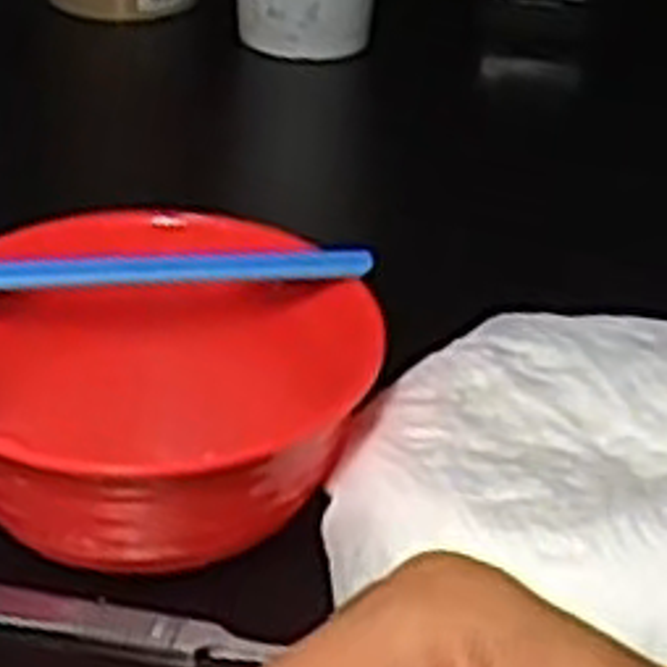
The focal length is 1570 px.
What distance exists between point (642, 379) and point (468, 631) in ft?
0.56

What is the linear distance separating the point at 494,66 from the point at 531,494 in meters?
0.34

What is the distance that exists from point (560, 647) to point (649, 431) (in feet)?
0.49

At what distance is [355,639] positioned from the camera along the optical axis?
228 millimetres

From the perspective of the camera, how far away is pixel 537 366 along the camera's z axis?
1.295 ft

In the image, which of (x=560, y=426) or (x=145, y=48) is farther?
(x=145, y=48)

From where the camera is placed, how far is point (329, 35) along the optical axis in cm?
64.6

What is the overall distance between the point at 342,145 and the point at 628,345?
0.34 metres

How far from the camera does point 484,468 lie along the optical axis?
360 mm

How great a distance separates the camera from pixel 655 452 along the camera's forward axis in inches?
14.65

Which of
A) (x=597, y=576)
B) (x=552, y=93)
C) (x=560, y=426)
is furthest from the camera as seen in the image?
(x=552, y=93)

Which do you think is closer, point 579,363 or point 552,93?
point 579,363

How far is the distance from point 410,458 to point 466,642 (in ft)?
0.44

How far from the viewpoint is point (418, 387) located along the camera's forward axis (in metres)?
0.39

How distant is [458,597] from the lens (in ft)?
0.77

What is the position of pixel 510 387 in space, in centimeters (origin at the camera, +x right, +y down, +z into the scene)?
(4.4, 1.3, 39.0)

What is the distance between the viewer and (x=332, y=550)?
0.37m

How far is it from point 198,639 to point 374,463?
56 millimetres

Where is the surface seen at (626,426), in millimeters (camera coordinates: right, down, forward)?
(71, 23, 379)

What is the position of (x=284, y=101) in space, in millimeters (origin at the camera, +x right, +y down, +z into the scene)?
(-22, -104, 699)

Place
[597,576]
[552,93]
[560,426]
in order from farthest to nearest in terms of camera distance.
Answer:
1. [552,93]
2. [560,426]
3. [597,576]

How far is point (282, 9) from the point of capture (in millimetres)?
640
